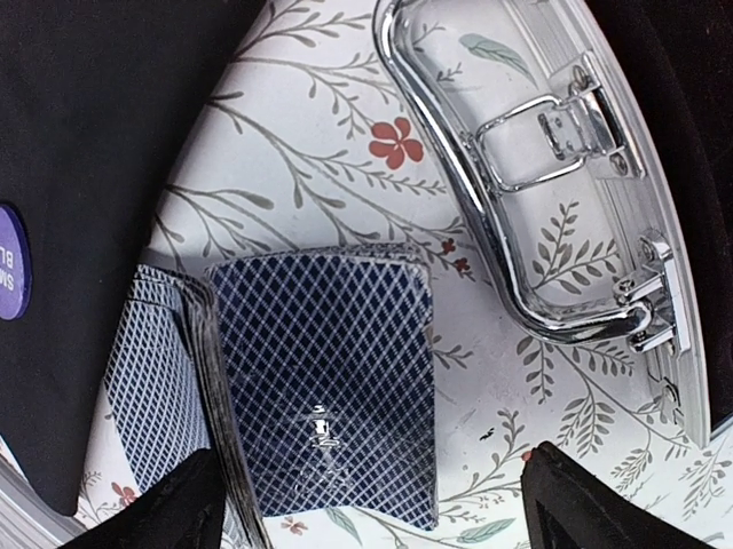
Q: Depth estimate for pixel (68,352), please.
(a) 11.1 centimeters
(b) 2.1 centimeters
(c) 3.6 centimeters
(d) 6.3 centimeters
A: a
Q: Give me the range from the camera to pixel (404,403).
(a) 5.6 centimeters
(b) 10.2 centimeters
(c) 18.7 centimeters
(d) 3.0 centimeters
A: b
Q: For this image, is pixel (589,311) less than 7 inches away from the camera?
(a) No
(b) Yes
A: b
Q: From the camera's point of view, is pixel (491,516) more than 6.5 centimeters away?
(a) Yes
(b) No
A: a
